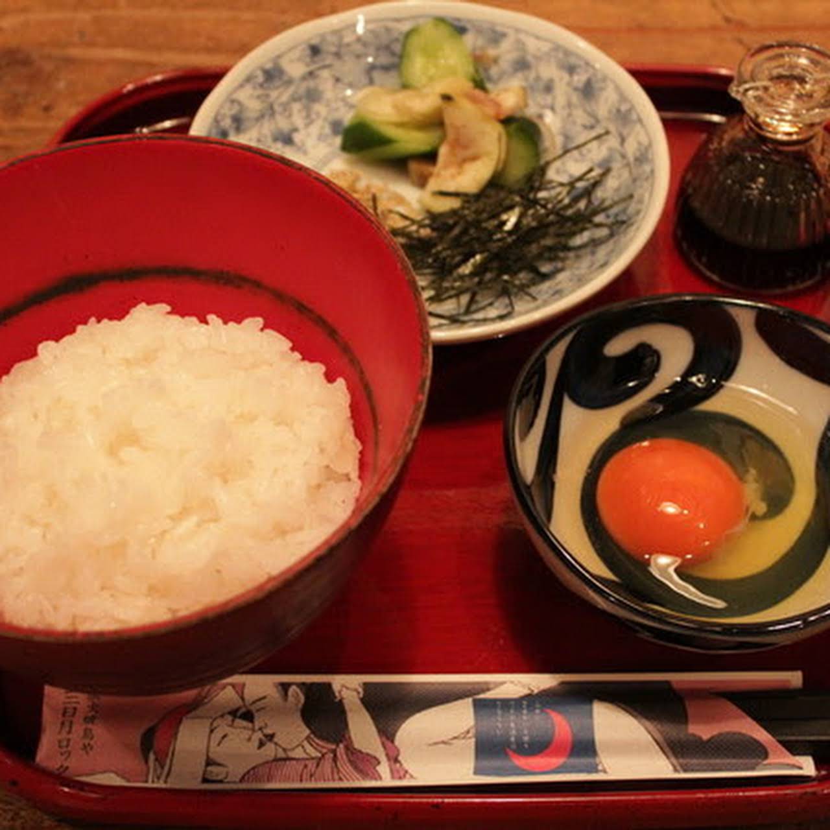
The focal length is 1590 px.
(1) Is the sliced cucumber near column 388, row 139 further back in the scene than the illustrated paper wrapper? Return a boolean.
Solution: True
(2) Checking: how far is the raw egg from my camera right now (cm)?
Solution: 40.9
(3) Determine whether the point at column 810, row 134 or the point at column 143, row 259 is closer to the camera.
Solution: point at column 143, row 259
